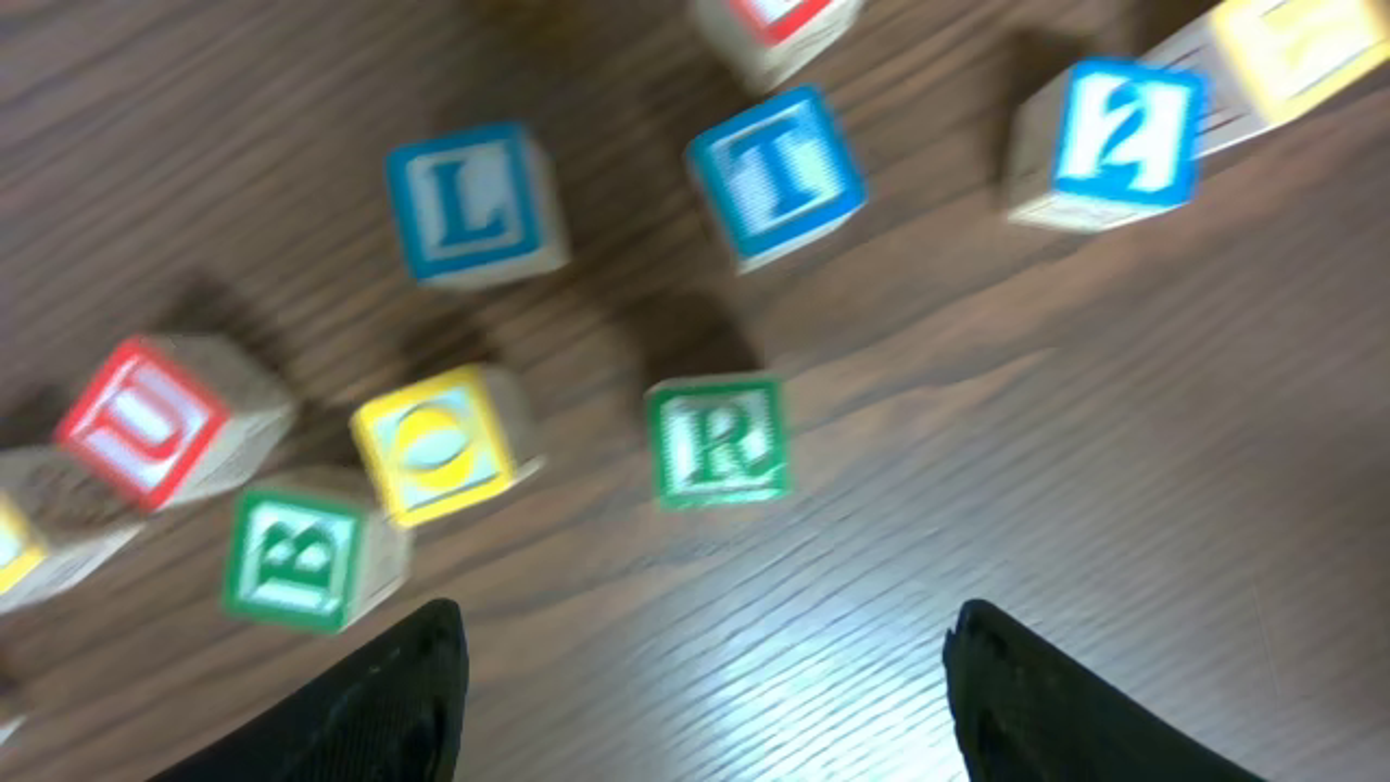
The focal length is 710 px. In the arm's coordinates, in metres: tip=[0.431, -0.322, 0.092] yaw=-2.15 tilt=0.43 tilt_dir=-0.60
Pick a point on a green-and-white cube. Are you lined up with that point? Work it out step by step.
Green-and-white cube: at (717, 420)
Spot straight below the gripper: (693, 508)
Gap right in the picture ~ 0.006 m
Gap up in the picture ~ 0.025 m
Picture right, in the arm's axes = (cos(yaw), sin(yaw)) = (cos(-2.15), sin(-2.15)) = (-0.547, -0.837)
Picture up, in the arm's axes = (-sin(yaw), cos(yaw)) = (0.837, -0.547)
Move = gap right * picture right + gap up * picture up = 0.006 * (-0.547, -0.837) + 0.025 * (0.837, -0.547) = (0.018, -0.019) m
New position = tip + move = (0.431, -0.322) + (0.018, -0.019) = (0.449, -0.341) m
Distance to move = sqrt(0.018**2 + (-0.019)**2) = 0.026 m
Lined up (within 0.02 m)? 0.026 >= 0.02, so no
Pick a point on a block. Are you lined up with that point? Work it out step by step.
Block: at (774, 170)
Spot straight below the gripper: (693, 508)
Gap right in the picture ~ 0.018 m
Gap up in the picture ~ 0.081 m
Picture right, in the arm's axes = (cos(yaw), sin(yaw)) = (cos(-2.15), sin(-2.15)) = (-0.547, -0.837)
Picture up, in the arm's axes = (-sin(yaw), cos(yaw)) = (0.837, -0.547)
Move = gap right * picture right + gap up * picture up = 0.018 * (-0.547, -0.837) + 0.081 * (0.837, -0.547) = (0.058, -0.059) m
New position = tip + move = (0.431, -0.322) + (0.058, -0.059) = (0.489, -0.381) m
Distance to move = sqrt(0.058**2 + (-0.059)**2) = 0.083 m
Lined up (within 0.02 m)? 0.083 >= 0.02, so no
